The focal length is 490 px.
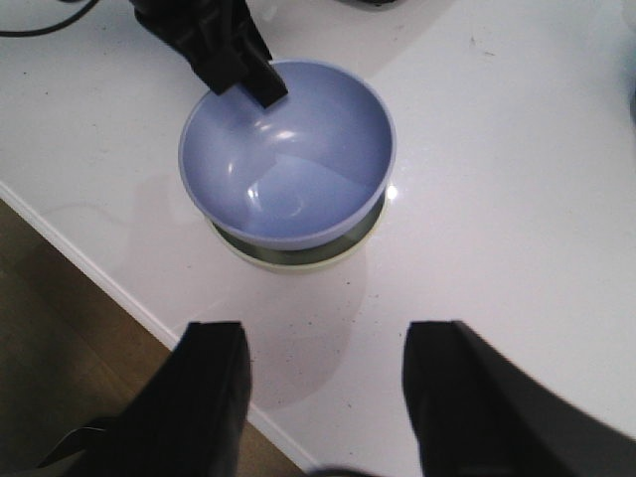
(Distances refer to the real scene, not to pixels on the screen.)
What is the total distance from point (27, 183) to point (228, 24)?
0.838 feet

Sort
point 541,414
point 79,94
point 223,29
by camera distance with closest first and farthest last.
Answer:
point 541,414 < point 223,29 < point 79,94

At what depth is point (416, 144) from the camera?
435 mm

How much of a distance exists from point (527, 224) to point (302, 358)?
211 mm

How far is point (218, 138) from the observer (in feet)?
1.09

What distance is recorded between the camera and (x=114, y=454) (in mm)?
75

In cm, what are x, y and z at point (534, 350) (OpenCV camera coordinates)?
(15.6, 8.8, 35.1)

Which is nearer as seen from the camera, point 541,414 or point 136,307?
point 541,414

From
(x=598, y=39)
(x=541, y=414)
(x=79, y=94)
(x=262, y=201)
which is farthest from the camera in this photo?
(x=598, y=39)

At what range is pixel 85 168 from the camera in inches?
16.42

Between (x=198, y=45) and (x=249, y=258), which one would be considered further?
(x=249, y=258)

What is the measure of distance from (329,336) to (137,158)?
0.22m

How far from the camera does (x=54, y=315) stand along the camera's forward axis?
3.548ft

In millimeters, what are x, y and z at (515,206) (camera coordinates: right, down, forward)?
(165, -17, 406)

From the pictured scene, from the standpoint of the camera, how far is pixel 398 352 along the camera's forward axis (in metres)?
0.35

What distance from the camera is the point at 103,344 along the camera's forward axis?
1.05m

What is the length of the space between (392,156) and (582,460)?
0.24 meters

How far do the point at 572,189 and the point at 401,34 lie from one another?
22.5 cm

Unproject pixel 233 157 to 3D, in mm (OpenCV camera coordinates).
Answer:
(-57, -49, 342)

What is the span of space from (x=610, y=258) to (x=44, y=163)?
46.8 cm

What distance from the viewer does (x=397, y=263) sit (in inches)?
14.97

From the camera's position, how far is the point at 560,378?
0.34 metres

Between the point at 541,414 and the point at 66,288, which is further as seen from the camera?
the point at 66,288
